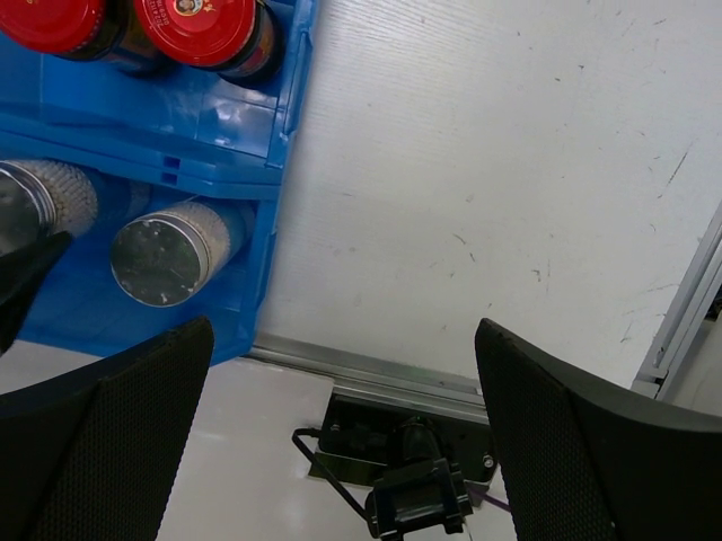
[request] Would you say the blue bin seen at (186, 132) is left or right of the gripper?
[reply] Left, I think.
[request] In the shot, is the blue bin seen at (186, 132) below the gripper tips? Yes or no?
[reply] No.
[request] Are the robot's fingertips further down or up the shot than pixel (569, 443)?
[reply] In the shot, the robot's fingertips appear further up.
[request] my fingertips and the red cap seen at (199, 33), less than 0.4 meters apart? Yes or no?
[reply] Yes
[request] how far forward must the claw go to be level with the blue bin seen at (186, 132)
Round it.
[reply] 0.26 meters forward.
